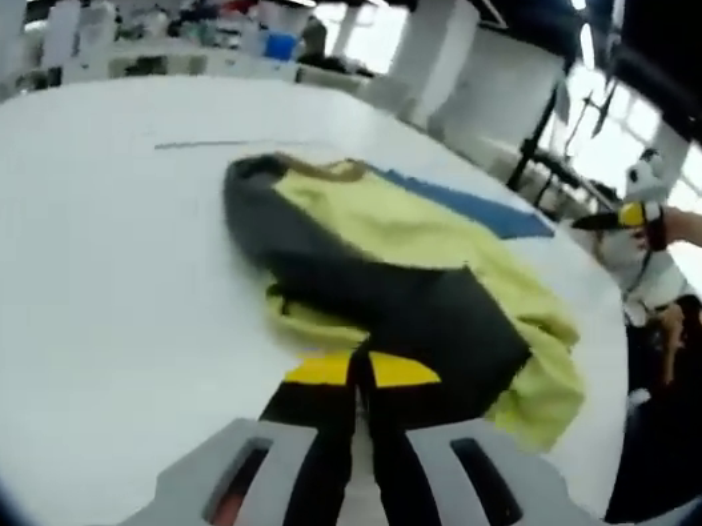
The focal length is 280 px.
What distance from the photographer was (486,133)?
12.314ft

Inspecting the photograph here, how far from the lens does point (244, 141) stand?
0.344 m

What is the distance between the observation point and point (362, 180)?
0.344 metres

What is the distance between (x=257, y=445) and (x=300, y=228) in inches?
5.97

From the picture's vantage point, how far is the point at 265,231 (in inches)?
7.46

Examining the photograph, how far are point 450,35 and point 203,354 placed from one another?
444.7 cm

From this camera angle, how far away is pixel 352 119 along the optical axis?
642mm

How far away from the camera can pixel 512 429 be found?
14.3 cm

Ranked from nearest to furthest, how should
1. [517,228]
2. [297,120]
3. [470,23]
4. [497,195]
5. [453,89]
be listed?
[517,228] < [297,120] < [497,195] < [470,23] < [453,89]

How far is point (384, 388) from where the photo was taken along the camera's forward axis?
85 mm

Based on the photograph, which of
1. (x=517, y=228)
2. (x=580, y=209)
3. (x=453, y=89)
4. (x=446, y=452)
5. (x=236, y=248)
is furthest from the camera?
(x=453, y=89)

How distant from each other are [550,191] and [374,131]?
163.3 cm

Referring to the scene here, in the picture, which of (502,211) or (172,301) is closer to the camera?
(172,301)

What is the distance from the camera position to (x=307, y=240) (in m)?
0.182

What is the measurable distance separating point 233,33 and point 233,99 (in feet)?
17.557

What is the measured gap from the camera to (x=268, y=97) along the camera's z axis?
593 mm

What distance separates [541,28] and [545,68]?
0.671m

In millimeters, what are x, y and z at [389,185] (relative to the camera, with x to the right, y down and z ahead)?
(51, -101, 358)

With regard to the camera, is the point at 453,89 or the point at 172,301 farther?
the point at 453,89

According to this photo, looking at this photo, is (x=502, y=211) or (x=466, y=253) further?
(x=502, y=211)

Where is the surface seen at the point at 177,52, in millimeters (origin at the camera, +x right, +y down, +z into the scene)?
(-1348, -1543, 1389)

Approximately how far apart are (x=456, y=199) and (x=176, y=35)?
581.2 centimetres

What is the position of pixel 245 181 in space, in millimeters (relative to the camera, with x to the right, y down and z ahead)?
(-95, -71, 235)
